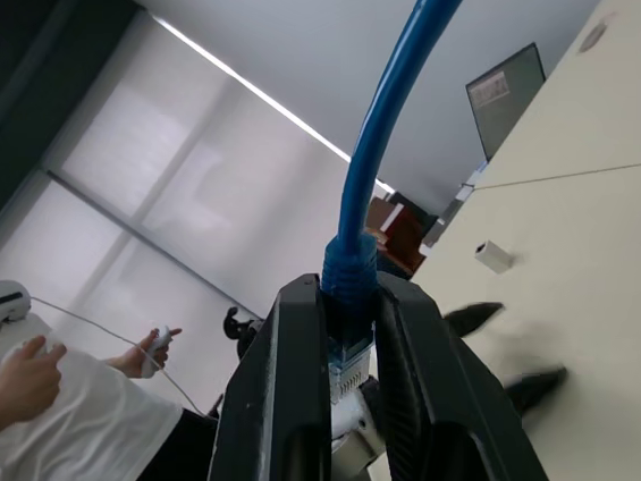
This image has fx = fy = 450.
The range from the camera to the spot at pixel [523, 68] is 36.4 inches.
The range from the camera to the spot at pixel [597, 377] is 11.8 inches.
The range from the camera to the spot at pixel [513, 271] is 18.7 inches.
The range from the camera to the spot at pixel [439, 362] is 2.7 inches.
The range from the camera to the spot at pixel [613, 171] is 16.8 inches.
